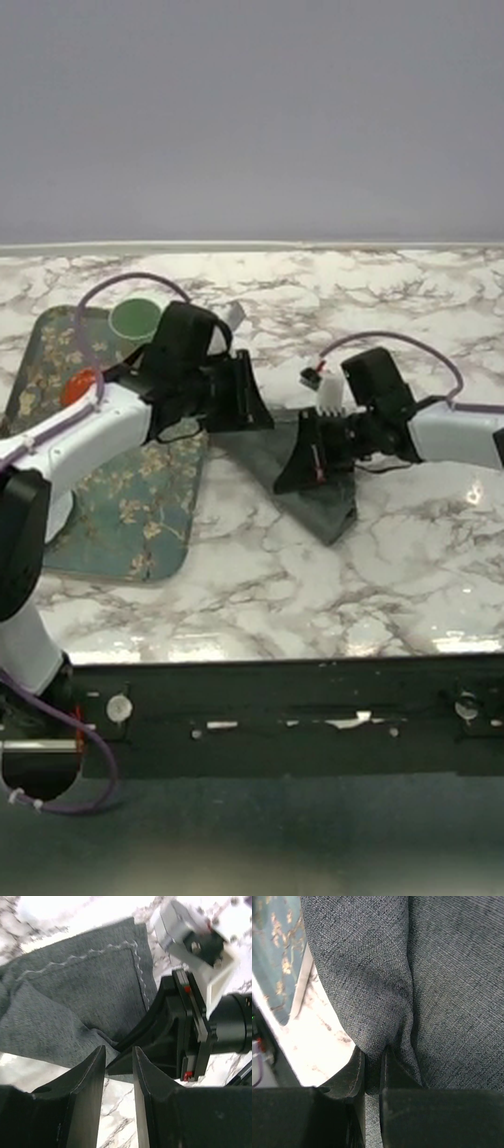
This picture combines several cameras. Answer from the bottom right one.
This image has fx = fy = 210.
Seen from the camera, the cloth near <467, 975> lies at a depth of 107 millimeters.
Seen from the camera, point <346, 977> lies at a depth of 115 millimeters.
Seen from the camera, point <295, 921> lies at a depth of 217 millimeters.
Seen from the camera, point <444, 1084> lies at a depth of 134 millimeters.
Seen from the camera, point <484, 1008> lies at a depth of 105 millimeters.
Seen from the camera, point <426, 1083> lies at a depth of 144 millimeters.
